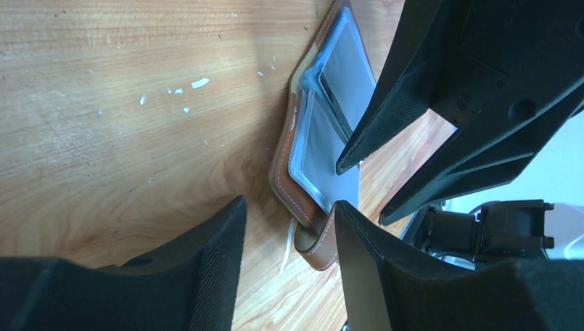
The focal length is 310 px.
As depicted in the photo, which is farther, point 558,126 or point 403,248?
point 558,126

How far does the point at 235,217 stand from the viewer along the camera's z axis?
12.1cm

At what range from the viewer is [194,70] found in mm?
126

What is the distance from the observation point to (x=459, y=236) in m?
0.407

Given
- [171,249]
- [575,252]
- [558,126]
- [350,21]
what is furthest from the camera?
[575,252]

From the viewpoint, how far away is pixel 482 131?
0.437 ft

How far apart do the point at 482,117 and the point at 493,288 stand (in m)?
0.116

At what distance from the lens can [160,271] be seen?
63 millimetres

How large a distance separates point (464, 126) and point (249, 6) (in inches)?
4.45

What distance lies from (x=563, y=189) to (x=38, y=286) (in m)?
0.800

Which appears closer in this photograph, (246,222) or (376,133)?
(246,222)

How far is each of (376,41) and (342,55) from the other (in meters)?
0.092

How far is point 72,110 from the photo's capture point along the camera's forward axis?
0.303 ft

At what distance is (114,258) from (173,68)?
0.232ft

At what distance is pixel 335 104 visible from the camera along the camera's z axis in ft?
0.646

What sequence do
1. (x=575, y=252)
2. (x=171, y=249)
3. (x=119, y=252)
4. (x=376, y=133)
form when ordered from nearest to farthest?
(x=171, y=249) → (x=119, y=252) → (x=376, y=133) → (x=575, y=252)

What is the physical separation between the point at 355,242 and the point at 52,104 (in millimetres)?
99

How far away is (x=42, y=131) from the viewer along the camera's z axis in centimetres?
8.7

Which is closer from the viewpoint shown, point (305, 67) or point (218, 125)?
point (218, 125)

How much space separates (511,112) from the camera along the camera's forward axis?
126mm

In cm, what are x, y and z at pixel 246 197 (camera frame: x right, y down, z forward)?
(-2.3, 1.6, 15.5)

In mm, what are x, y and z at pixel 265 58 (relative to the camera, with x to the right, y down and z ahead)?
(-13, -55, 160)

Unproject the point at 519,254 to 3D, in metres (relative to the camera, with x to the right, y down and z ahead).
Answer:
(0.261, 0.102, 0.354)
